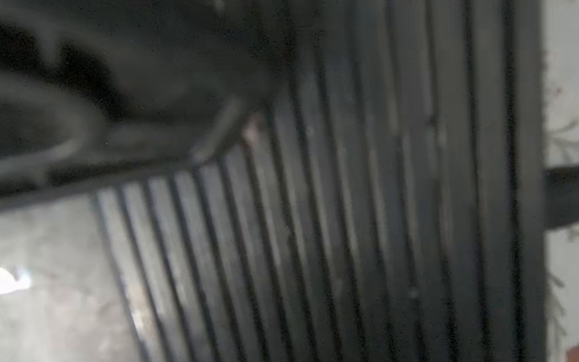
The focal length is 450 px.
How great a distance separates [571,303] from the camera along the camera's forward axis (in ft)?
0.259

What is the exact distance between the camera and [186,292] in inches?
2.06

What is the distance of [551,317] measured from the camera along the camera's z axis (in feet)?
0.261

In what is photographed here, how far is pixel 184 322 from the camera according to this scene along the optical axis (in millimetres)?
54

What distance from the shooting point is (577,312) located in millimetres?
79

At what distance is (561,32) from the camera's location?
7.2cm

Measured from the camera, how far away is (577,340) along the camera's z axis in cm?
8.0
